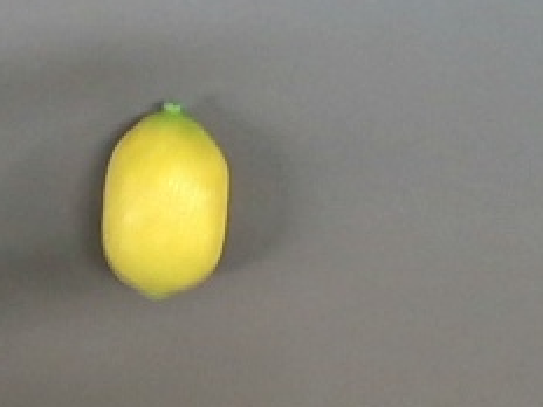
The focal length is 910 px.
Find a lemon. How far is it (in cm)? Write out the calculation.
Location: (167, 169)
Opposite edges: (159, 298), (171, 104)
Apparent size = sqrt((171 - 159)^2 + (298 - 104)^2) = 194 px
Real size: about 9.4 cm
Depth = focal length * real size / apparent size = 910 * 9.4 / 194 = 44.1 cm
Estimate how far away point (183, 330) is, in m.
0.495
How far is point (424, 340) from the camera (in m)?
0.495
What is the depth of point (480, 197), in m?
0.476
